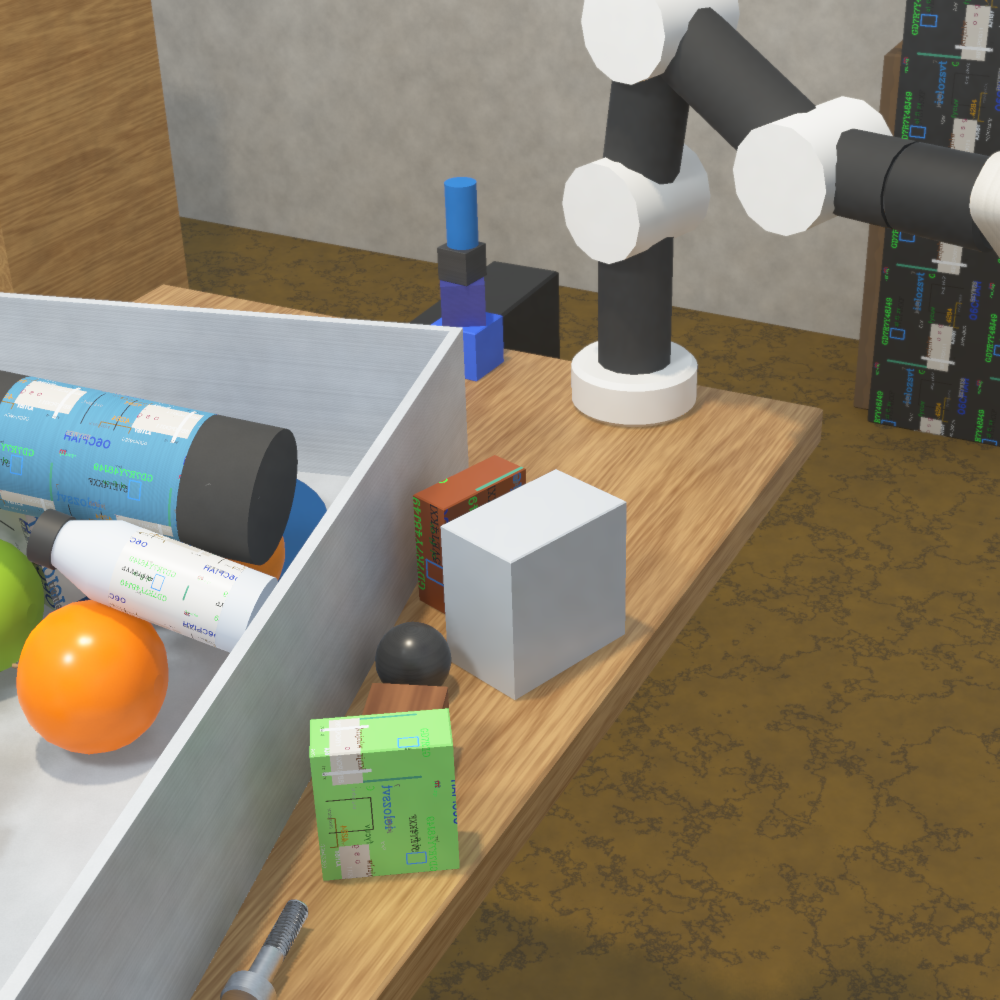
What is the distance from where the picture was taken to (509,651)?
90.0 centimetres

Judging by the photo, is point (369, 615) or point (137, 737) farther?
point (369, 615)

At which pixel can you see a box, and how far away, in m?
(534,581), 0.888 m

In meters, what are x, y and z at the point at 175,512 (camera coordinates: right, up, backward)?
(-0.171, -0.007, -0.859)

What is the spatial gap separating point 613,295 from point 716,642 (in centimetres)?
141.6

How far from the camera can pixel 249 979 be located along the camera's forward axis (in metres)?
0.71

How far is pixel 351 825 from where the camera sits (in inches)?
30.54

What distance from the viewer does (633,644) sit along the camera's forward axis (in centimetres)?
95.9

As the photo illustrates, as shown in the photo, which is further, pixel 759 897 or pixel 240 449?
pixel 759 897

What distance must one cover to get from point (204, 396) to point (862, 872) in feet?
4.15

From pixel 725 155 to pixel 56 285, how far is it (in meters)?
1.45

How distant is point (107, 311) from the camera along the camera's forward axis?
3.688 feet

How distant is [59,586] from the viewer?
962mm

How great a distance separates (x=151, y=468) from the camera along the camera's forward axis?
2.814 ft

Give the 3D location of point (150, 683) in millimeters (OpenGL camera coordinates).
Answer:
(-183, -96, -854)

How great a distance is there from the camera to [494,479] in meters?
0.98

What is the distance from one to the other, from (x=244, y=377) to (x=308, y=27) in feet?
9.49

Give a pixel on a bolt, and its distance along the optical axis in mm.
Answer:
(268,957), 726 mm

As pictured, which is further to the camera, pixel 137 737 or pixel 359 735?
pixel 137 737
